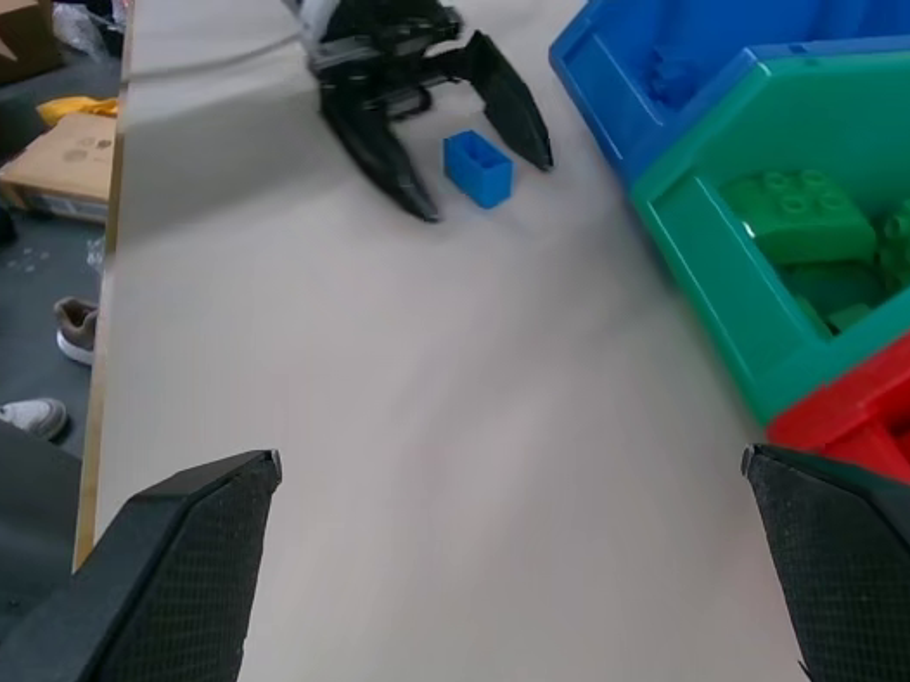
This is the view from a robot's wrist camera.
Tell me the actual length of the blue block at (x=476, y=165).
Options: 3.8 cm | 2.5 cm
3.8 cm
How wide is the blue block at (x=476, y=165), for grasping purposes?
2.5 cm
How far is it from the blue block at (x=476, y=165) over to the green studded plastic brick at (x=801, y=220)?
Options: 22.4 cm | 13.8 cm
13.8 cm
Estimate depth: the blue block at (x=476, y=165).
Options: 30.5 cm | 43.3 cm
30.5 cm
